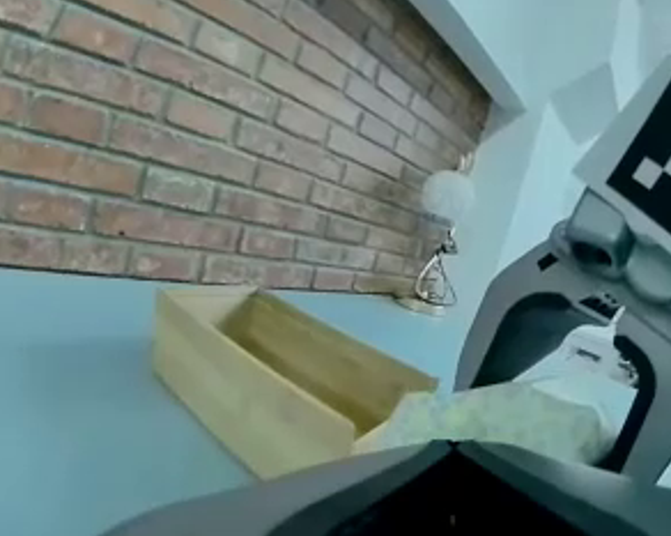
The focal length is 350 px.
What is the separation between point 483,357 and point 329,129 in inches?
24.05

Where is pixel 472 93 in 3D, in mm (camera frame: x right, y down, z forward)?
(371, -525, 904)

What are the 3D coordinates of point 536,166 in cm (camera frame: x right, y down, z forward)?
(58.4, -31.8, 89.8)

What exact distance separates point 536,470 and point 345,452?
125mm

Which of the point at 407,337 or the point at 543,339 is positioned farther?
the point at 407,337

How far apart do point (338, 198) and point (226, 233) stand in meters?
0.245

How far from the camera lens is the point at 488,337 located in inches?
6.76

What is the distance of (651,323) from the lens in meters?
0.101

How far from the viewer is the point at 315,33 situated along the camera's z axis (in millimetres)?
593

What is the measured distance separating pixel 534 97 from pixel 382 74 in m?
0.507

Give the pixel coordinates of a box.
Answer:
[279, 373]

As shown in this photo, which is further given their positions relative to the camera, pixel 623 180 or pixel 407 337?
pixel 407 337

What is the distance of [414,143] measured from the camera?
834 mm

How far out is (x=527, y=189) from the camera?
35.44 inches

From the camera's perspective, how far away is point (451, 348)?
610 mm

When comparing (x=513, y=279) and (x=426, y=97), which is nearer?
(x=513, y=279)

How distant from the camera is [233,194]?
0.608 m

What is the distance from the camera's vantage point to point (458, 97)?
34.51 inches

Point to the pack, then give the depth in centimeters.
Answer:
(490, 415), 13.3 centimeters
